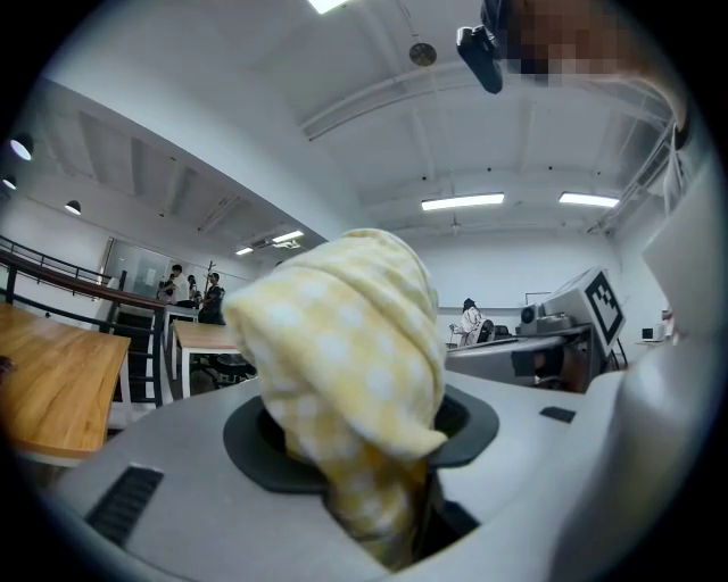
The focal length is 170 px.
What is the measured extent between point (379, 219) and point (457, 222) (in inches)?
63.29

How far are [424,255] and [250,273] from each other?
18.216ft

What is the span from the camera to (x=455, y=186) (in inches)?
91.46

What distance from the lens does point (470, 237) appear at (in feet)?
10.202

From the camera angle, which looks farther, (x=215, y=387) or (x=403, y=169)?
(x=403, y=169)

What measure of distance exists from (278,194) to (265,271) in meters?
4.758

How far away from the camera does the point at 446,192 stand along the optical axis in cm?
242.0

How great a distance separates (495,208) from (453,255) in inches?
47.64

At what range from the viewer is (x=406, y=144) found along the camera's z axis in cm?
183.6

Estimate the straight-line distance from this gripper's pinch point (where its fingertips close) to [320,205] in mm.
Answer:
2289

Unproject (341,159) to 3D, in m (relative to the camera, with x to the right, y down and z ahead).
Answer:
(-0.302, -1.895, 2.174)

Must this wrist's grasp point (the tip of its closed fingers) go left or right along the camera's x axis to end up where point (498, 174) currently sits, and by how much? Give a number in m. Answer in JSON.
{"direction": "right", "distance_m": 2.025}

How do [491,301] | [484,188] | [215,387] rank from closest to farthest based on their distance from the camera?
[215,387] → [484,188] → [491,301]

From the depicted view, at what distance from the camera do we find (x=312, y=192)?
1.903 m

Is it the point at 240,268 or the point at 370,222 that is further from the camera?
the point at 240,268

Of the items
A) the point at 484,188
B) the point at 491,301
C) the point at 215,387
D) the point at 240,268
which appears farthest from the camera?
the point at 240,268

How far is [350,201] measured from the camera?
8.718 feet

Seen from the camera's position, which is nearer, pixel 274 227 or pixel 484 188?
pixel 484 188

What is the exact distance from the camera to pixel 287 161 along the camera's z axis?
152.2 cm

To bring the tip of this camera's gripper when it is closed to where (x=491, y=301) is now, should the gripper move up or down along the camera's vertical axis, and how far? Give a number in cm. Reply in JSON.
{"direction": "down", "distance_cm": 20.9}

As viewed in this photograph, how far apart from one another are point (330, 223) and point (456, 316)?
2787 mm

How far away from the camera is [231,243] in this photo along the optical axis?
4.756 metres

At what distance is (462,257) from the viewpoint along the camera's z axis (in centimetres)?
313.2

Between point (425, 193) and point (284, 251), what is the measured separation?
427.8 cm

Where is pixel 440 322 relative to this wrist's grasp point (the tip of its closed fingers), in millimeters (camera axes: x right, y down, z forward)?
(1526, 622, 3038)

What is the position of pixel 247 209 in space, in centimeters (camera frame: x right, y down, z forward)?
(-269.5, -183.9, 337.9)

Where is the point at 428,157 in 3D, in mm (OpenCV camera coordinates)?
(880, -1747, 1881)
